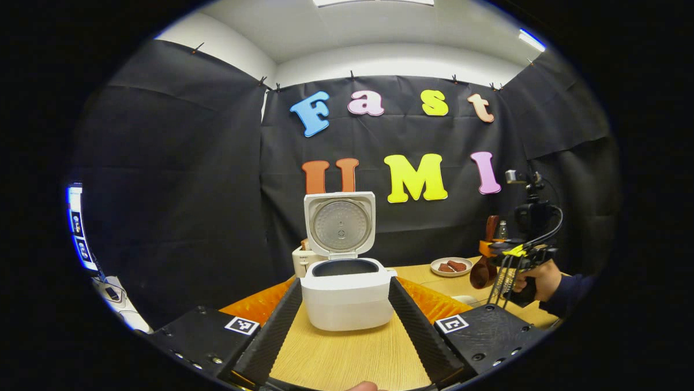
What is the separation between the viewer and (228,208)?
29.33 inches

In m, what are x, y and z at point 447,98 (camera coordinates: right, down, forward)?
(0.656, -0.734, 0.920)

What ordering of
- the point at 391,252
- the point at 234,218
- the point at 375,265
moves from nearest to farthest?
the point at 375,265 → the point at 234,218 → the point at 391,252

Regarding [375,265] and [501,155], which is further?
[501,155]

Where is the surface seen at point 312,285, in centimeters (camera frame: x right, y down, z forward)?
(-7.1, 20.5, 32.9)

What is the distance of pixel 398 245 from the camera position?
888mm

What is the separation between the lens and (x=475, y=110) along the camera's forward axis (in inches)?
33.50

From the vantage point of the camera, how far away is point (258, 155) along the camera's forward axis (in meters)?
0.947

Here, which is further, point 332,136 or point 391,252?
point 332,136

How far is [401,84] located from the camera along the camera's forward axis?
98.6 cm

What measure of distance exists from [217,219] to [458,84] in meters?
1.725

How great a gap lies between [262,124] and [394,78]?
94.1cm

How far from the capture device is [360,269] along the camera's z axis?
534 mm

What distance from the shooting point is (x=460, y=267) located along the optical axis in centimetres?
60.7

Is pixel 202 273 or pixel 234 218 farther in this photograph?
pixel 234 218

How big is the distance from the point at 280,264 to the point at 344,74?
4.912 ft

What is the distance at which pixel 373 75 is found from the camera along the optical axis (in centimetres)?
104.7

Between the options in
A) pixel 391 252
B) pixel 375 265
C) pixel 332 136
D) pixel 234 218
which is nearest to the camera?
pixel 375 265

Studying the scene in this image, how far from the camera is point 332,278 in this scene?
35.3 centimetres

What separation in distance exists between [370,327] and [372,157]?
876mm

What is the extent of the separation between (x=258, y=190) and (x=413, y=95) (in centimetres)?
114.8

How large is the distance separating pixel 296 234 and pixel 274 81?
4.382 feet

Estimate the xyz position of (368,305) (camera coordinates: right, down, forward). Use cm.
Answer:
(4.3, 25.6, 31.6)
